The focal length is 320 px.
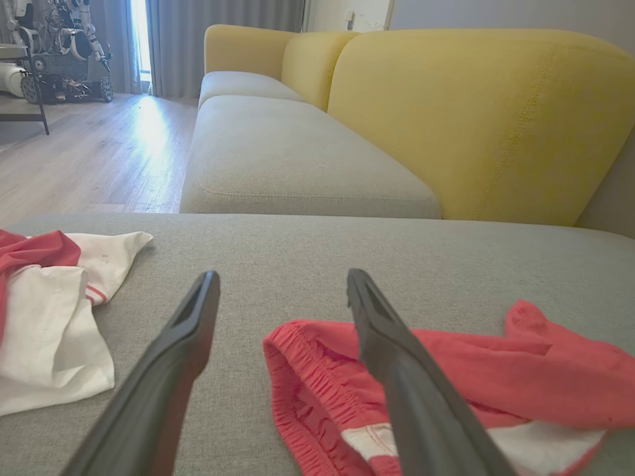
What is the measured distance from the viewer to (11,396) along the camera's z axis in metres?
0.171

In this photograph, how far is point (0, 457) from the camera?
0.150m

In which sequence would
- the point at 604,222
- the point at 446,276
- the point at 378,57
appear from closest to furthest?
the point at 446,276, the point at 604,222, the point at 378,57

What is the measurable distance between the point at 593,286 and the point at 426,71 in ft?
2.309

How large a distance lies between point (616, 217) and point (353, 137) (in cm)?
67.0

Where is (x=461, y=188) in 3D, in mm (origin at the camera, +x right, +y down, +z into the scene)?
(320, -111, 763)

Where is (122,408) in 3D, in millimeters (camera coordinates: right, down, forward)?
(-37, 33, 56)

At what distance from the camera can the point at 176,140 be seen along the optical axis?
201.7cm

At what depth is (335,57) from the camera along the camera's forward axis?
5.226 feet

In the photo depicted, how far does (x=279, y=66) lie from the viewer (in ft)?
8.624

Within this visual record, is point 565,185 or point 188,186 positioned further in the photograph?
point 565,185

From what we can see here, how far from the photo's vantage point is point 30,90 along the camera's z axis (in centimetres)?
234.4

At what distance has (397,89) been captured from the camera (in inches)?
40.43

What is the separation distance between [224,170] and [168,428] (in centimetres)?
63.9

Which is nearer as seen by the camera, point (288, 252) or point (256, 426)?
point (256, 426)

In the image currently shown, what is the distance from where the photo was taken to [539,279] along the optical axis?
39.6cm

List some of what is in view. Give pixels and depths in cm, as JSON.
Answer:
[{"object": "yellow backrest", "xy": [479, 112], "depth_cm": 71.9}]

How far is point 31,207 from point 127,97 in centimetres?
244.9
